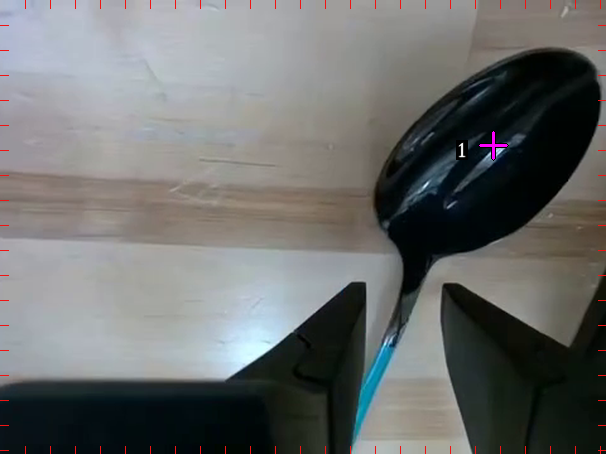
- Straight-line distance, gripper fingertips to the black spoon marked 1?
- 0.046m
